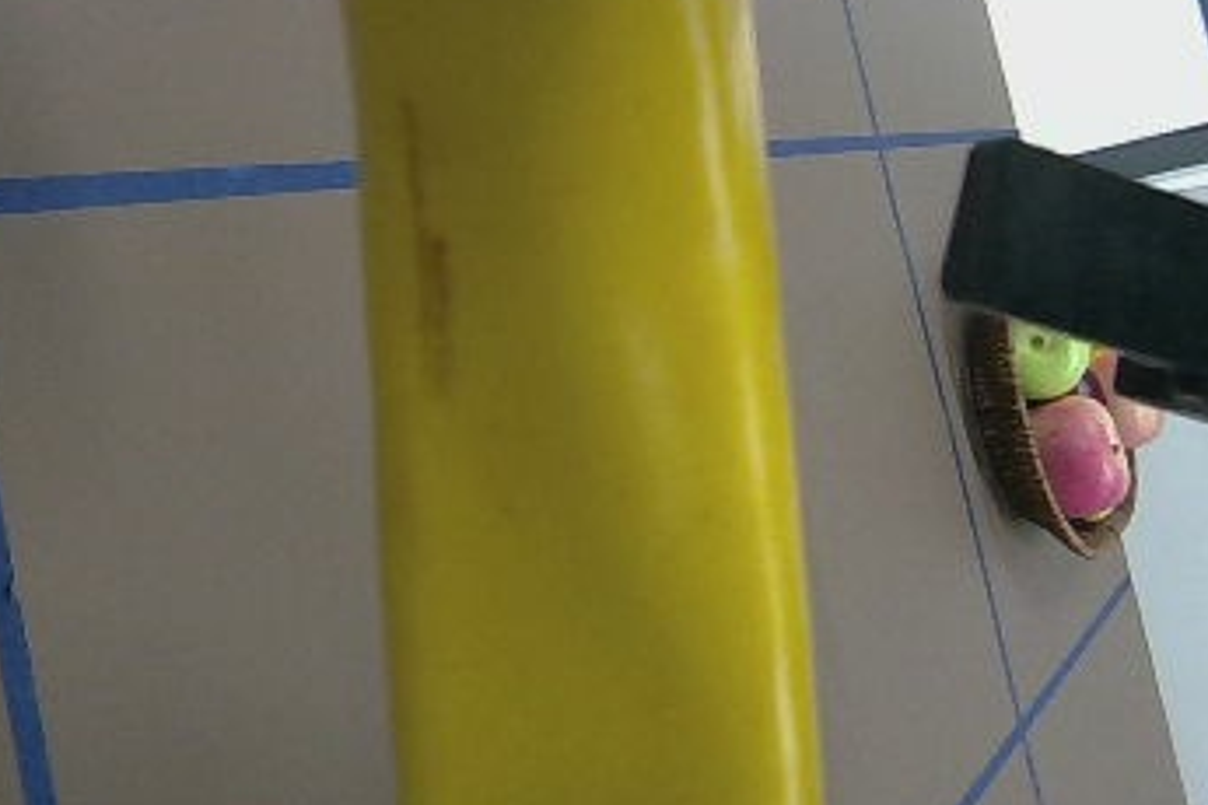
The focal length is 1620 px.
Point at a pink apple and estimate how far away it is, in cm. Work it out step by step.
Pixel: (1080, 449)
Edge pixels: (1064, 401), (1102, 517)
Span in the image = sqrt((1102 - 1064)^2 + (517 - 401)^2) = 122 px
Physical span ≈ 8.9 cm
Distance from the camera = focal length * physical span / span in the image = 1620 * 8.9 / 122 = 118.2 cm
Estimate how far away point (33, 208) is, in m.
0.45
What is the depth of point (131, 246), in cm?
48.2
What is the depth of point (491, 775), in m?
0.12
